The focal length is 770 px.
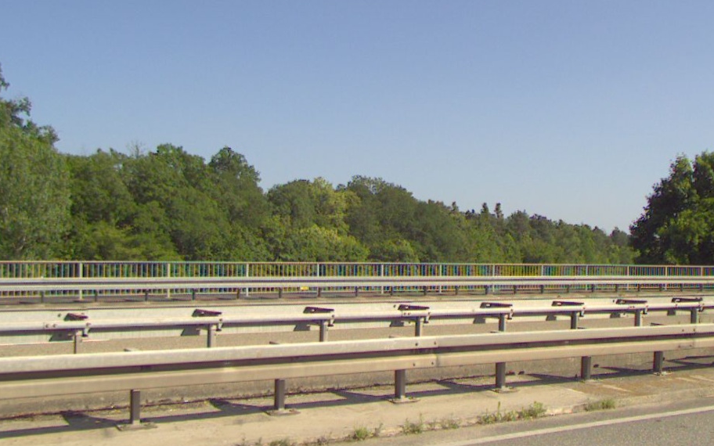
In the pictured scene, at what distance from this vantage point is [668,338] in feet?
30.9

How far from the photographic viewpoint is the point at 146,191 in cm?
7567

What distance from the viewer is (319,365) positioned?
6857mm

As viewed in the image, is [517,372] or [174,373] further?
[517,372]

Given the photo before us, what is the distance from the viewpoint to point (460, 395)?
777cm

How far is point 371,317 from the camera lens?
9.47 m

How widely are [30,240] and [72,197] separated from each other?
13174mm

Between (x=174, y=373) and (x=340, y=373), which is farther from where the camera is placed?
(x=340, y=373)

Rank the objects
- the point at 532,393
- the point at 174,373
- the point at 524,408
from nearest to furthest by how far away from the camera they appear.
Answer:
the point at 174,373
the point at 524,408
the point at 532,393

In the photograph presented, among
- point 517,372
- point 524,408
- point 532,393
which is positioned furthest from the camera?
point 517,372

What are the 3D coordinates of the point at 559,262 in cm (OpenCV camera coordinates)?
(793, 151, 3023)

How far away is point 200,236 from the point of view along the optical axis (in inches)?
2879

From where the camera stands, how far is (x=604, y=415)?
7341mm

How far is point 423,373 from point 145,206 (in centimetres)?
6655

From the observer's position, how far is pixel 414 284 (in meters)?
26.6

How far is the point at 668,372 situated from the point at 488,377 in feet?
8.16

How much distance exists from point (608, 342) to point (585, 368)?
1.98 ft

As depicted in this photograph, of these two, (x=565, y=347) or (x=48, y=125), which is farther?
(x=48, y=125)

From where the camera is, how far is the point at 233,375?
6.47 meters

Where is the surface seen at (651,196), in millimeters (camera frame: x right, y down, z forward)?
(18079, -1547, 47515)

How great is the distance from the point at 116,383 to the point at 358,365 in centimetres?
217

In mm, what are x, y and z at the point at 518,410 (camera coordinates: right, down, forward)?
(1556, 1736, 7363)

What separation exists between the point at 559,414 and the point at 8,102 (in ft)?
240
